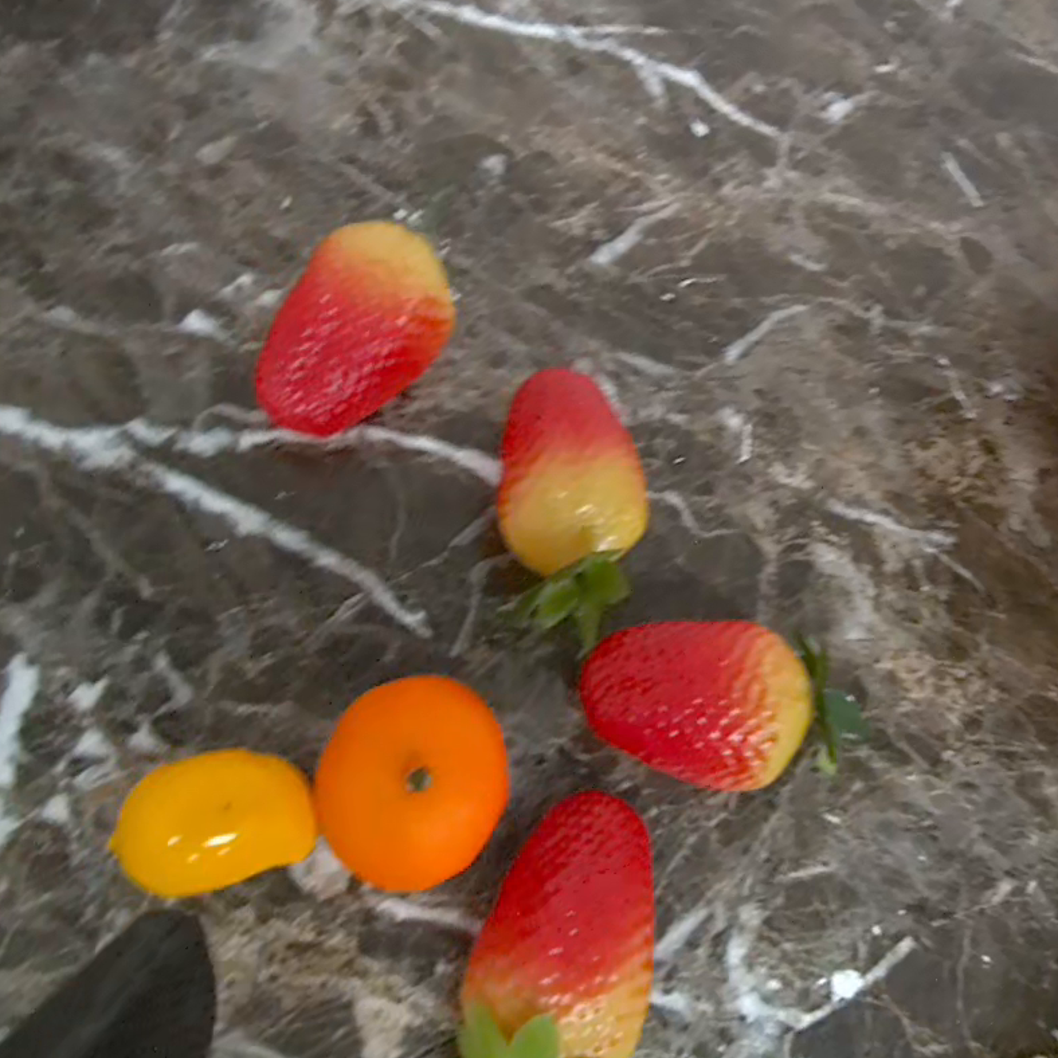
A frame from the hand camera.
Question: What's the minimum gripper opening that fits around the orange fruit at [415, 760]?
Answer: Approximately 4.0 cm.

